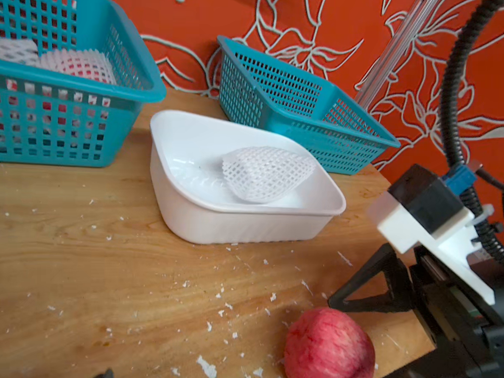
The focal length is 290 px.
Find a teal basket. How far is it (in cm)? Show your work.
Location: (345, 143)
Edge pixels: (221, 70), (381, 154)
Span in the image = √((381 - 221)² + (154 - 70)²) = 181 px
Physical span ≈ 35.0 cm
Depth = focal length · physical span / span in the image = 290 · 35.0 / 181 = 56.1 cm
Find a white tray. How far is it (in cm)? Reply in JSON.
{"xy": [204, 214], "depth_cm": 26.8}
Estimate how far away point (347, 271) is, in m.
0.39
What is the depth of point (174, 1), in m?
0.47
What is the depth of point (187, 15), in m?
0.50
